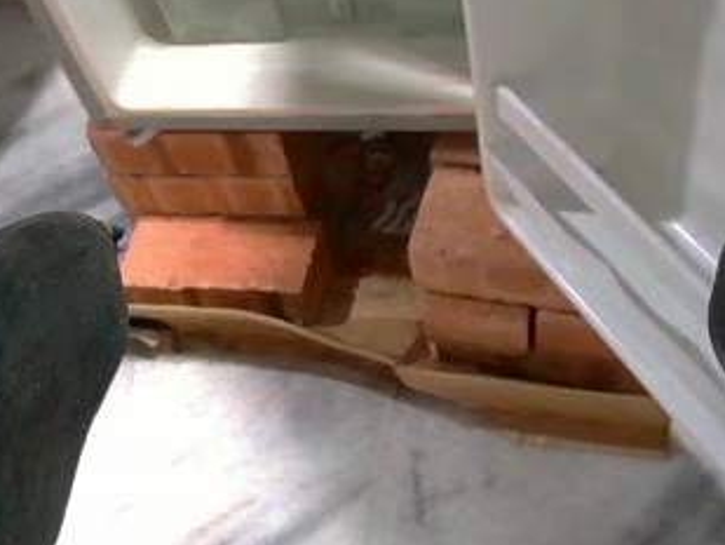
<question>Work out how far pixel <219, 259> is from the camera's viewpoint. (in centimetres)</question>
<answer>about 99.8 centimeters</answer>
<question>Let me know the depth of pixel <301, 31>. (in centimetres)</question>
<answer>about 89.0 centimeters</answer>
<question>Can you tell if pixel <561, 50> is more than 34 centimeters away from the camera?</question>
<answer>yes</answer>
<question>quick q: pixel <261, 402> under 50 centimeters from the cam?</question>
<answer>no</answer>
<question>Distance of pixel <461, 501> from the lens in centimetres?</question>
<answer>about 88.1 centimeters</answer>
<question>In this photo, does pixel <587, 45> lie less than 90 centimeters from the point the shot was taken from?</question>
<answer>yes</answer>
